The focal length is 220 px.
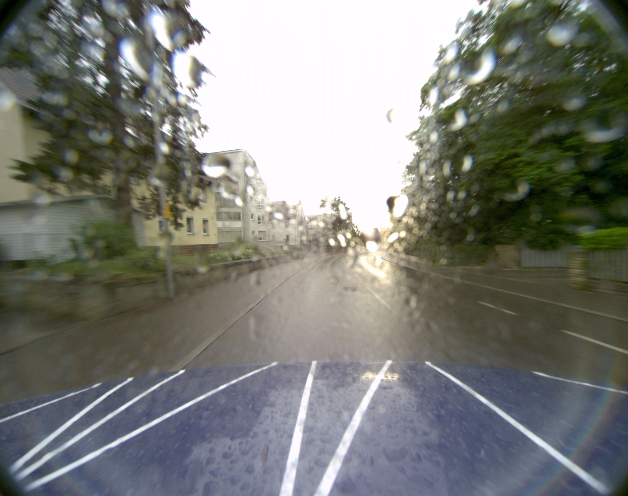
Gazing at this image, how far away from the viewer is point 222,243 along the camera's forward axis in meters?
27.5

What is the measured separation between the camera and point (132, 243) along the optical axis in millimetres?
6481

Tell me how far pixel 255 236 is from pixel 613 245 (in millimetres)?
34733

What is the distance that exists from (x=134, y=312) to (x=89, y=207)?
14.5ft

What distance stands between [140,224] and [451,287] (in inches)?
644

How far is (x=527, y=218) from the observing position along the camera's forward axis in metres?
11.3

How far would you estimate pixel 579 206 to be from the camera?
1006 centimetres

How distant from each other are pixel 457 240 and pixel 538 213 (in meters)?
4.93

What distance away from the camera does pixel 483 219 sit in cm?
1302

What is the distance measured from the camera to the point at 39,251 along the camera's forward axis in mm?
5989

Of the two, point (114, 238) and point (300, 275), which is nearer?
point (114, 238)

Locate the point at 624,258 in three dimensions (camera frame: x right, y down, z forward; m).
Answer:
(7.66, 0.19, 5.46)

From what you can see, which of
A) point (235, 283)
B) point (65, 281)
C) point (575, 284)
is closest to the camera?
point (65, 281)

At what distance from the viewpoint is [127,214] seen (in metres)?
7.51

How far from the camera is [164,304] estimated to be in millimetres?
6311

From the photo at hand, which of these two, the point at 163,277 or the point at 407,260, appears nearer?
the point at 163,277

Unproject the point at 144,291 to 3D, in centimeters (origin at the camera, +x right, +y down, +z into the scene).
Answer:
(-433, 104, 558)

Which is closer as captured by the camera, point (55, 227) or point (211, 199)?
point (55, 227)

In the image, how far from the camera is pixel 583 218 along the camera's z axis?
9847mm

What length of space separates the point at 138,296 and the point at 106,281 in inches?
30.9

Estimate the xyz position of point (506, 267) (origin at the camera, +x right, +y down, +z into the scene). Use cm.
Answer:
(1051, 92, 1213)

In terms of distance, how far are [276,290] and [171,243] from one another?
11.0 meters

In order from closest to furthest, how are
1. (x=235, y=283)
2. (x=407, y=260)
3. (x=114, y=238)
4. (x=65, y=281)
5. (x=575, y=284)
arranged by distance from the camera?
1. (x=65, y=281)
2. (x=114, y=238)
3. (x=575, y=284)
4. (x=235, y=283)
5. (x=407, y=260)
